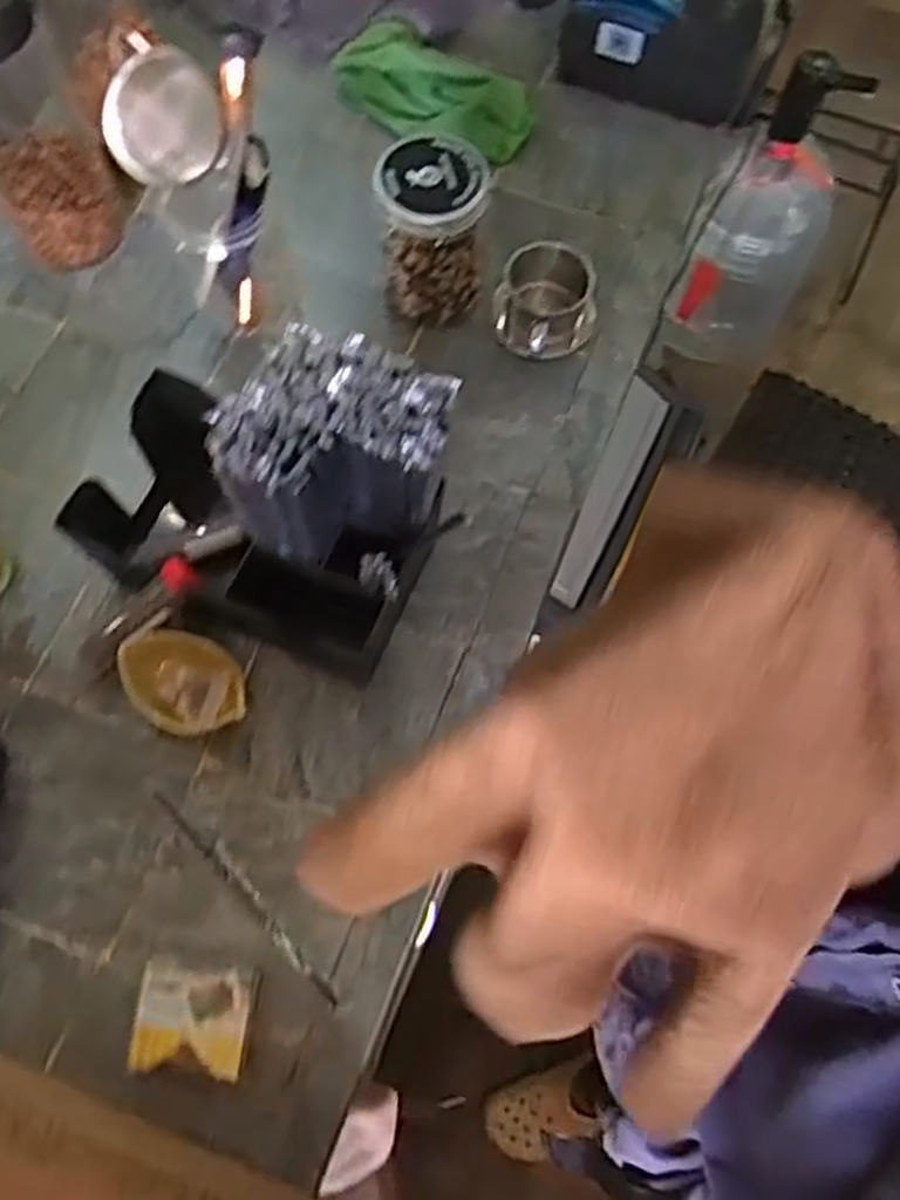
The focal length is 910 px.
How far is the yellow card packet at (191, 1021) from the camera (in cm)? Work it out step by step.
Endpoints: (134, 1013), (248, 1029)
True span ≈ 7.5 cm
Apparent span = √((248 - 134)² + (1029 - 1013)²) = 115 px
Distance from the camera = focal length × true span / apparent span = 910 × 7.5 / 115 = 59.3 cm
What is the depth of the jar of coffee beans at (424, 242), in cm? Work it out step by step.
Endpoints: (437, 136), (417, 325)
True span ≈ 15.6 cm
Apparent span = √((437 - 417)² + (325 - 136)²) = 190 px
Distance from the camera = focal length × true span / apparent span = 910 × 15.6 / 190 = 74.7 cm
